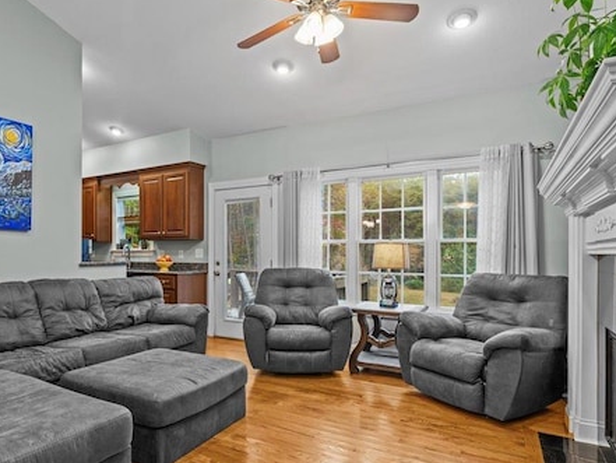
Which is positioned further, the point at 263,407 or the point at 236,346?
the point at 236,346

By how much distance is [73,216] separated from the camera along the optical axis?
373 centimetres

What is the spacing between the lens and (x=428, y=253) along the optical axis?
4.43 metres

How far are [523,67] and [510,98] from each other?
31 cm

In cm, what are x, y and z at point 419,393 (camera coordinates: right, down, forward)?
(87, 130, 340)

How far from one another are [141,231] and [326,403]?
3759mm

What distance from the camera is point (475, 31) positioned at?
3.56 m

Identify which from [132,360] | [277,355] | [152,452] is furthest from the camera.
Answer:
[277,355]

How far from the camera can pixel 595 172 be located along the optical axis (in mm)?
1979

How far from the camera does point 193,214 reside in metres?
5.36

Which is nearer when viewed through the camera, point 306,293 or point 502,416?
point 502,416

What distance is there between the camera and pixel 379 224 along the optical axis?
185 inches

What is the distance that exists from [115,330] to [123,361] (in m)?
0.99

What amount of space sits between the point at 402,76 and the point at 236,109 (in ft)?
6.14

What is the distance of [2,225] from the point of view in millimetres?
3063

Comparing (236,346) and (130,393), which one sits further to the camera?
(236,346)

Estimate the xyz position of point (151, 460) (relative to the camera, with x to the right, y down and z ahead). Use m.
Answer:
(-0.82, 1.20, 2.01)

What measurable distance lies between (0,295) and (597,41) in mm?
3709

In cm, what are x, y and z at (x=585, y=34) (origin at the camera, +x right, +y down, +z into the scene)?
(122, -87, 206)

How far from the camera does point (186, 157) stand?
5267 millimetres

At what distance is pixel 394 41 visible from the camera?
371cm

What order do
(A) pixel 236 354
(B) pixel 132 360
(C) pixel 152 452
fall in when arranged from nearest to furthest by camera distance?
1. (C) pixel 152 452
2. (B) pixel 132 360
3. (A) pixel 236 354

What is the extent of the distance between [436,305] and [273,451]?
2606mm
